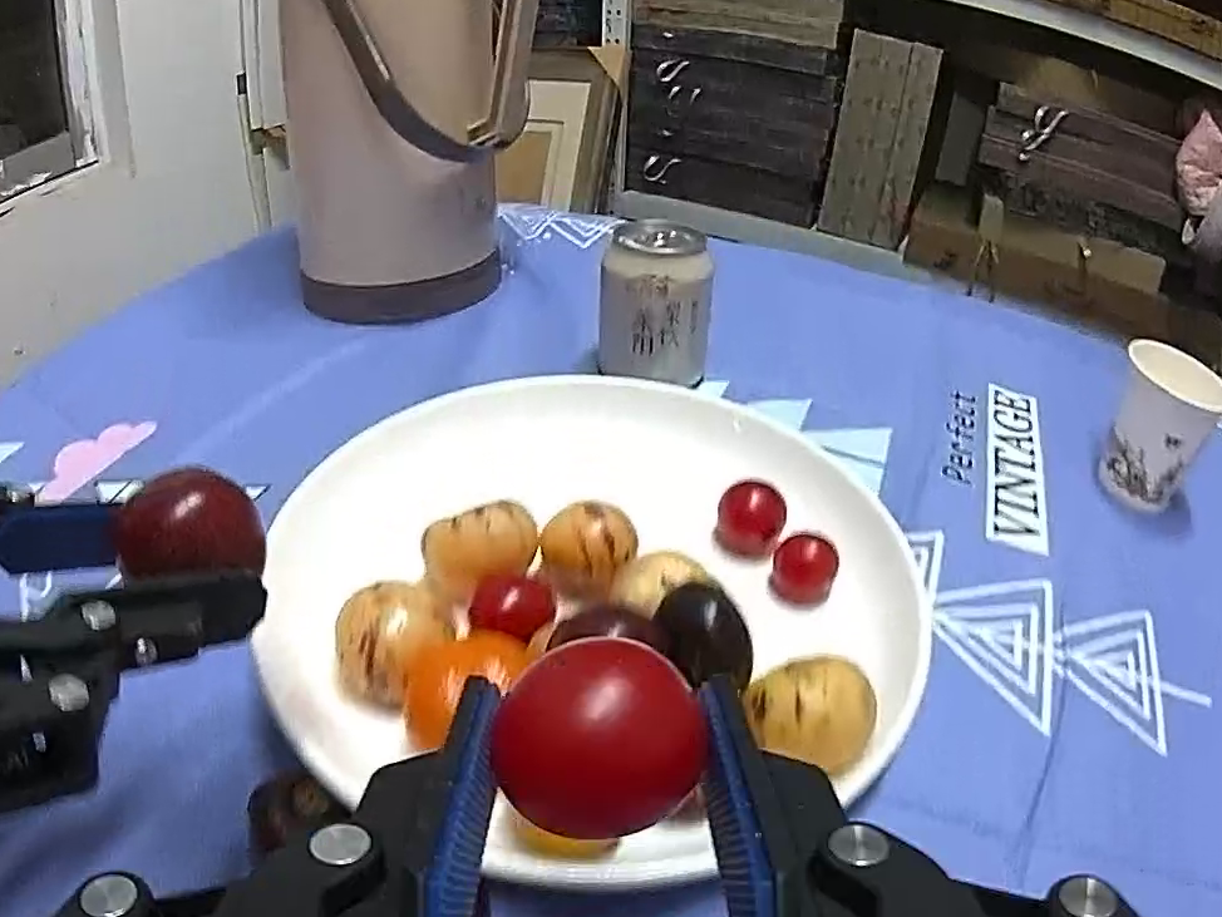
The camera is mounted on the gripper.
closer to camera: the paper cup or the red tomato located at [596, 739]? the red tomato
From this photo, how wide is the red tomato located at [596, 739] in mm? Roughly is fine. 30 millimetres
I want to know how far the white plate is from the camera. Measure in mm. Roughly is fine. 376 millimetres
